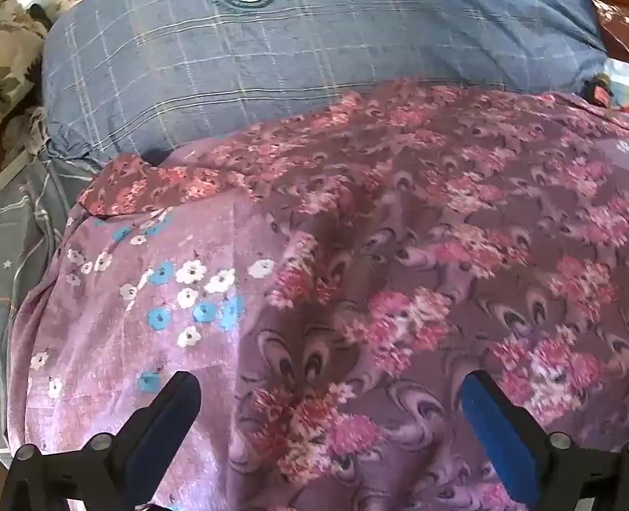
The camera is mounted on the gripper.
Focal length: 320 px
pixel 523,265 observed depth	157mm.
pixel 500,495 observed depth	88mm.
pixel 507,383 observed depth	118mm.
pixel 538,75 observed depth	401mm.
pixel 340,361 observed depth	149mm.
